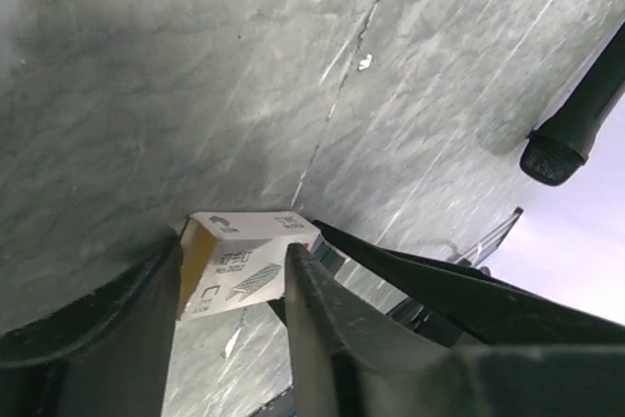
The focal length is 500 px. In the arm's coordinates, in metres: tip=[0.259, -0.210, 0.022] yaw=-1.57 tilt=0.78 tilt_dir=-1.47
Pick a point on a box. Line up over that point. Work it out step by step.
Box: pixel (234, 251)
Where the gripper would land: (230, 249)
Gap right in the image ≈ 0.002 m
Gap up in the image ≈ -0.002 m
Image right, in the arm's axes = (cos(yaw), sin(yaw)) = (cos(-1.57), sin(-1.57)) = (0.001, -1.000)
Image up, in the arm's axes = (-sin(yaw), cos(yaw)) = (1.000, 0.001)
Move = gap right × image right + gap up × image up = 0.002 × (0.001, -1.000) + (-0.002) × (1.000, 0.001) = (-0.002, -0.002) m
Target = tip + move = (0.259, -0.210) + (-0.002, -0.002) = (0.257, -0.212) m
Length of the move = √((-0.002)² + (-0.002)²) = 0.003 m
Lined up to begin with (within 0.02 m)? 0.003 < 0.02, so yes
